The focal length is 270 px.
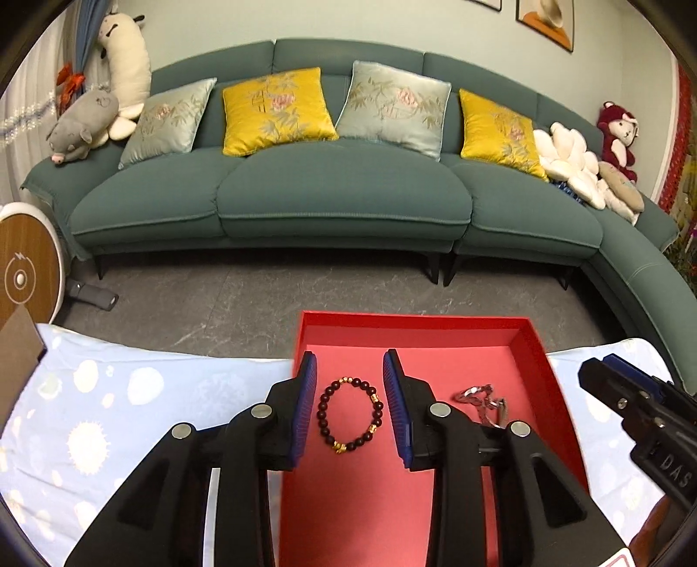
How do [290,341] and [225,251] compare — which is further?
[225,251]

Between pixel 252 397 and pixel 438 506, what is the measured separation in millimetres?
207

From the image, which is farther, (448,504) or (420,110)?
(420,110)

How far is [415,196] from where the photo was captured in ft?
2.17

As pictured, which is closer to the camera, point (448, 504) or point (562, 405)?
point (448, 504)

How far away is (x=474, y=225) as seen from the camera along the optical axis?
27.72 inches

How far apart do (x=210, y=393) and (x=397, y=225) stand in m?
0.60

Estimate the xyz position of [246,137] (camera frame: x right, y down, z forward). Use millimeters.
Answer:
(-365, -552, 792)

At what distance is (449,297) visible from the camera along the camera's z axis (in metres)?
0.91

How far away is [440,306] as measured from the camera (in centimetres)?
87.0

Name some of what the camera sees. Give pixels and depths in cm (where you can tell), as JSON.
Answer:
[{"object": "red tray", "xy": [562, 393]}, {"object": "dark bead bracelet", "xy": [351, 412]}, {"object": "silver chain", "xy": [479, 399]}, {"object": "teal sofa", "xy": [340, 196], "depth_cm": 64.3}]

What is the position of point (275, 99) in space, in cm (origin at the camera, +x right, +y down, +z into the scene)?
(-27.7, -72.3, 79.0)

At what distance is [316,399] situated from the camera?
223 millimetres

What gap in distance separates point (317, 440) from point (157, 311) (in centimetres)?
85.0

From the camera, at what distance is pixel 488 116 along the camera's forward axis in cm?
86.1

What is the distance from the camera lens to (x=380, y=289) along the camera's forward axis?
35.88 inches

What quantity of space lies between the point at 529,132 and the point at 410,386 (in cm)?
136.7

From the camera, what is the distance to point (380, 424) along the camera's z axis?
0.684 ft
